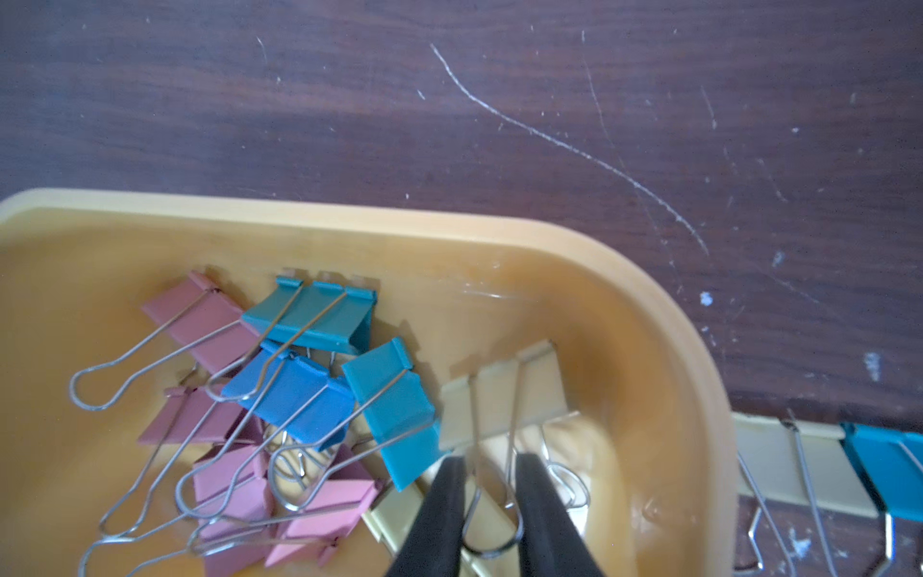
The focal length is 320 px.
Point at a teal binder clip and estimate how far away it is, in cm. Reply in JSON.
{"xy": [328, 313], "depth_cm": 14.4}
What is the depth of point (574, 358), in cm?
13.2
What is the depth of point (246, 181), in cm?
17.0
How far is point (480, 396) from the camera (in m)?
0.13
